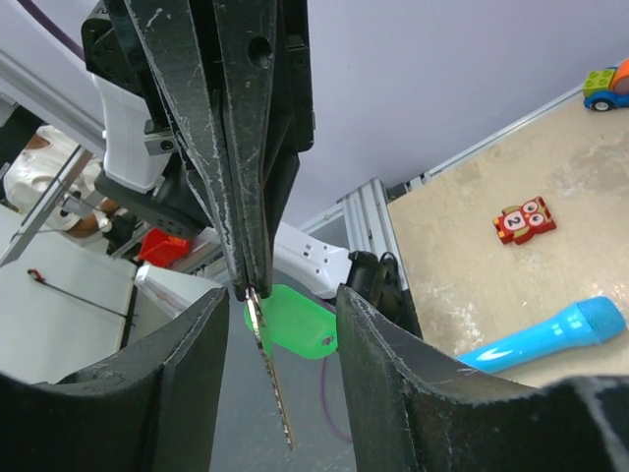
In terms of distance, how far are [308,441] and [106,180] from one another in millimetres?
475

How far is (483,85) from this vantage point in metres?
0.72

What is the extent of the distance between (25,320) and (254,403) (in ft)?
7.31

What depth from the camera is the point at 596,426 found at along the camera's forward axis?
0.03 meters

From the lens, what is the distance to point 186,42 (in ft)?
0.45

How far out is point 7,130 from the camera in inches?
37.47

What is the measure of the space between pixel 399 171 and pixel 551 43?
0.31 metres

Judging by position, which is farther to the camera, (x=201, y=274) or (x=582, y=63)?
(x=201, y=274)

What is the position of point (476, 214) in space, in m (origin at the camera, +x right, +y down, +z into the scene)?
(0.250, -0.032, 0.685)

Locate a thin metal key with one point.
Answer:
(273,378)

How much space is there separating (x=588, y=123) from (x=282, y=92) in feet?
2.09

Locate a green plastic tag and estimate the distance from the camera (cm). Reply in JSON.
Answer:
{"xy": [297, 321], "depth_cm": 16.3}

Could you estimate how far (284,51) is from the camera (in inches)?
6.35

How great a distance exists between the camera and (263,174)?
154 millimetres

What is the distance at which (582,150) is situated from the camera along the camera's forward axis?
2.070 ft

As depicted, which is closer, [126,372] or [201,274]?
[126,372]

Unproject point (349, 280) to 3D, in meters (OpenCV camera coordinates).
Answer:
(0.044, 0.059, 0.567)

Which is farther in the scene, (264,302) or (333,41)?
(333,41)

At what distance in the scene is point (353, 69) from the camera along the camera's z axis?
69.6cm
